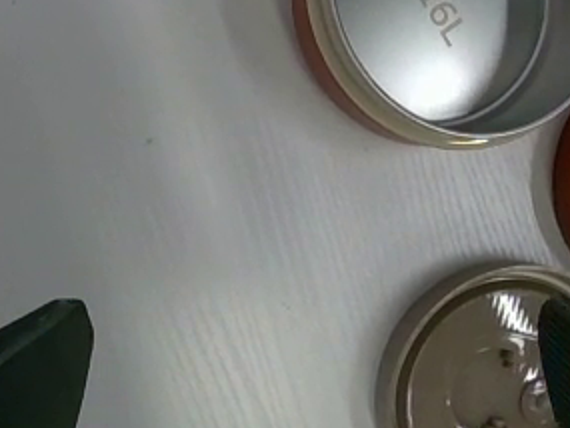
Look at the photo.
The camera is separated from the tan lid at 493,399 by 33.0 centimeters.
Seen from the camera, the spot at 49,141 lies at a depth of 29.0 centimeters.
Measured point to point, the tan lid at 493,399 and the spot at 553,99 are 12.9 centimeters apart.
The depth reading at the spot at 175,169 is 30.0 centimeters.
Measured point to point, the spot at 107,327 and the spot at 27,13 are 12.0 centimeters apart.
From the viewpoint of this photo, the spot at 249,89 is 30.4 centimeters away.
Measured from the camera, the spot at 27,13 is 28.6 centimeters away.
